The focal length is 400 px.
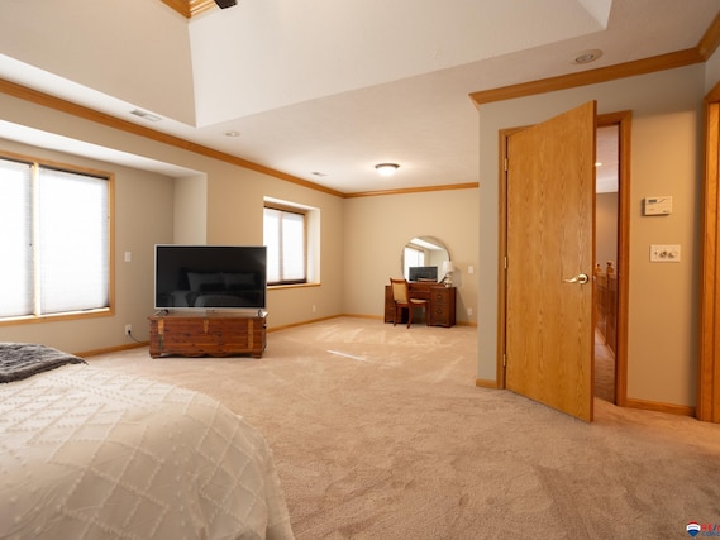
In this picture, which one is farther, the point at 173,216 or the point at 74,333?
the point at 173,216

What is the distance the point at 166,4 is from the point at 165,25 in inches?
6.2

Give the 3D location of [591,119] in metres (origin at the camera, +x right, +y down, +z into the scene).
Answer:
(1.46, -0.95, 2.61)

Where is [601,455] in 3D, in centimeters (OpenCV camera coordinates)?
(131, 101, 224)

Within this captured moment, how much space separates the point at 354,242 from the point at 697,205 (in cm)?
559

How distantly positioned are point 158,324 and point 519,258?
12.0 ft

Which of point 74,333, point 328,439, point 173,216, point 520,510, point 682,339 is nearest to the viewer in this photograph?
point 520,510

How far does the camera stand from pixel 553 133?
2.88m

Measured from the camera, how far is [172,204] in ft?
16.9

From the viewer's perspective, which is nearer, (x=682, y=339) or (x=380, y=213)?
(x=682, y=339)

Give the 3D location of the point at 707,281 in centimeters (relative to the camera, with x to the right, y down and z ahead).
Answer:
(228, 7, 274)

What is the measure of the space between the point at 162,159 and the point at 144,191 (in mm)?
695

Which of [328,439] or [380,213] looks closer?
[328,439]

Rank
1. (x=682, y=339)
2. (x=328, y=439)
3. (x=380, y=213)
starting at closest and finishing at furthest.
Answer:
1. (x=328, y=439)
2. (x=682, y=339)
3. (x=380, y=213)

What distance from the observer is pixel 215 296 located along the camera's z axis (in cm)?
456

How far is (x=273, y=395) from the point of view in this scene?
3.16m

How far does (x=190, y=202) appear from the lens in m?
5.05

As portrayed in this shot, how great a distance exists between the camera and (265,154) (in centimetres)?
508

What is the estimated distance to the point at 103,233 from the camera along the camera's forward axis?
4440 mm

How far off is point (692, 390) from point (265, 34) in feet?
13.5

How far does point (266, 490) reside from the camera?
1.24m

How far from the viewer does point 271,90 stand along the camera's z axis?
3.45 metres

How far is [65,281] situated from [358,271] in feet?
15.8
